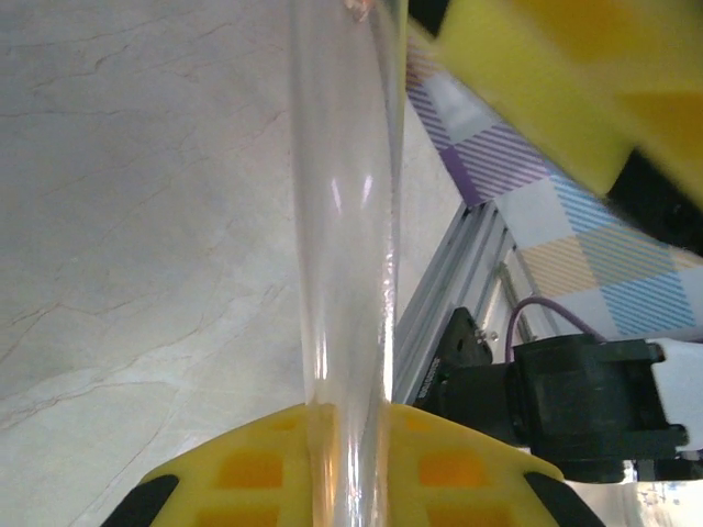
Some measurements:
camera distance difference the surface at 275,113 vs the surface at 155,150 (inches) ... 3.0
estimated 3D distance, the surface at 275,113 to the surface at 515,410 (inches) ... 10.3
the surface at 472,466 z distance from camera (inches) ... 2.7
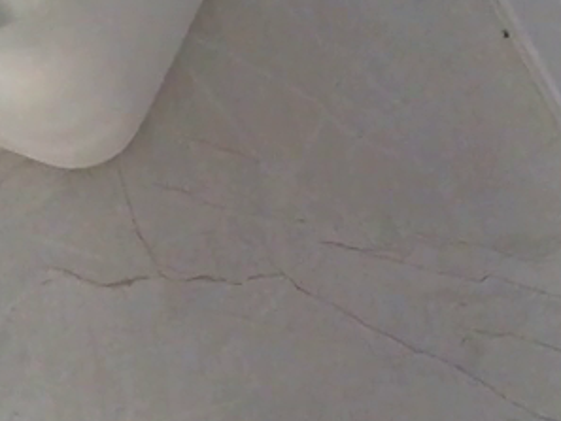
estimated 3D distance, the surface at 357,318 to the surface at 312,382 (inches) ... 0.9
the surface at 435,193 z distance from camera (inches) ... 9.0
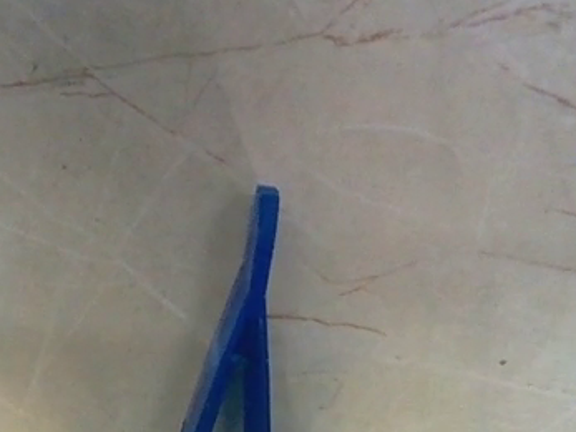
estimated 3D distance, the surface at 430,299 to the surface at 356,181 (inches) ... 0.7
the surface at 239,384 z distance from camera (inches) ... 3.4
